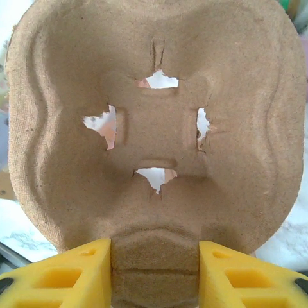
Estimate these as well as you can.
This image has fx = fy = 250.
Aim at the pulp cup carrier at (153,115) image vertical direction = up
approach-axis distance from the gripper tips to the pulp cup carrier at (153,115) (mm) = 55
